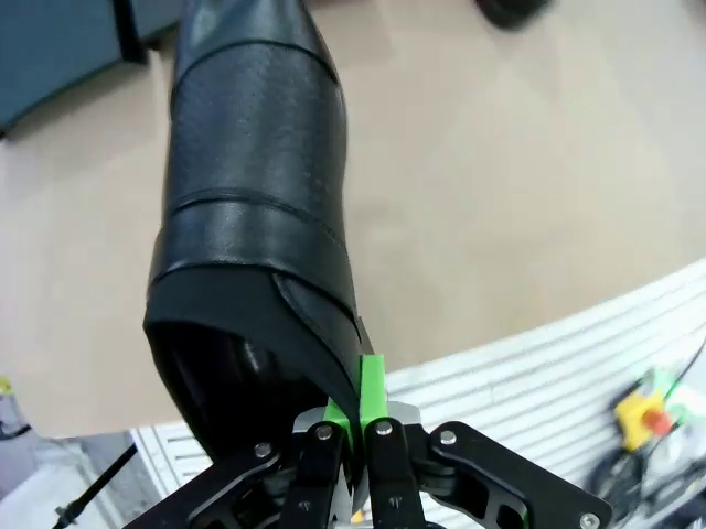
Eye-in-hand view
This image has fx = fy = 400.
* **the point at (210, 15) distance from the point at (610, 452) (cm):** 76.8
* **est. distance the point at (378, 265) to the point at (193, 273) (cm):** 26.3
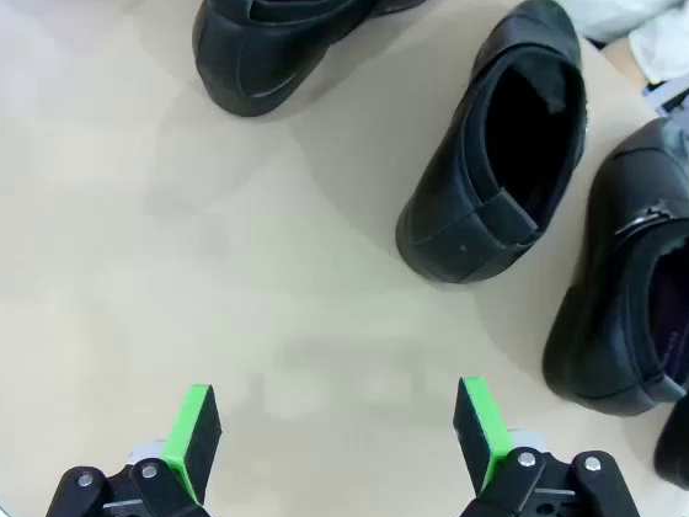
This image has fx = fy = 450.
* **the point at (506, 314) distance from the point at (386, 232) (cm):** 9.6
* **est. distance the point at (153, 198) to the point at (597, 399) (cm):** 29.8
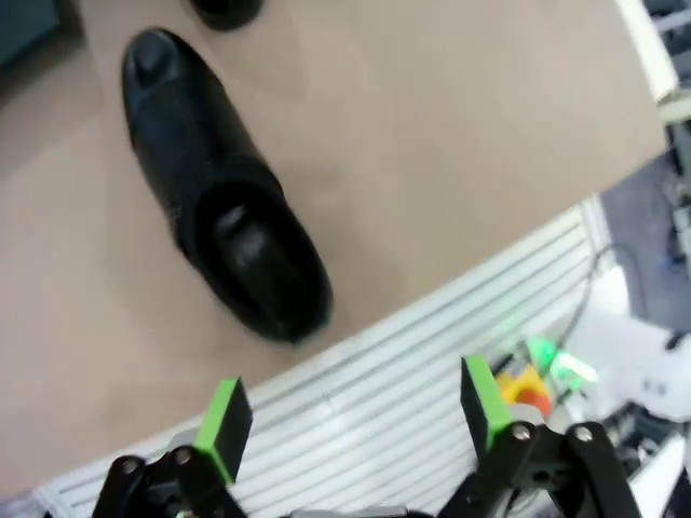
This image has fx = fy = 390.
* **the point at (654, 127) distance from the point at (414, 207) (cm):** 41.8
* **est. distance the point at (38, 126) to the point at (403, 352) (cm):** 49.8
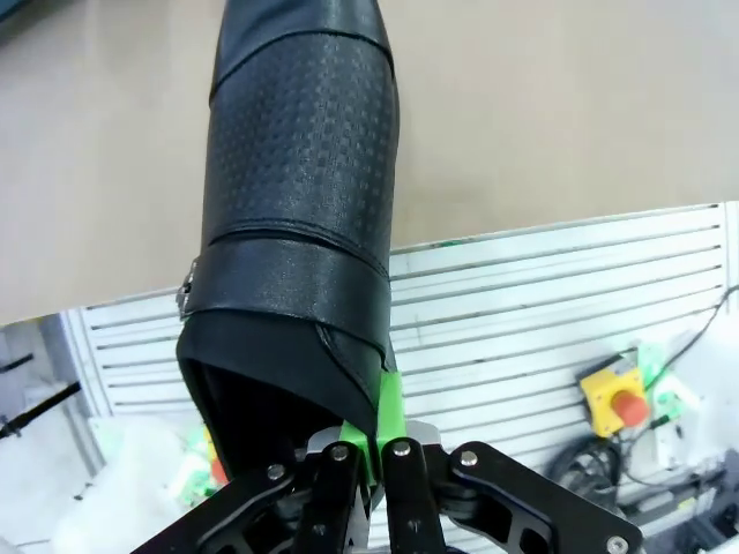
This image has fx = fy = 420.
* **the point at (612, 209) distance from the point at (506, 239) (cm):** 15.9
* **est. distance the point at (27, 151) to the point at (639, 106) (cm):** 63.6
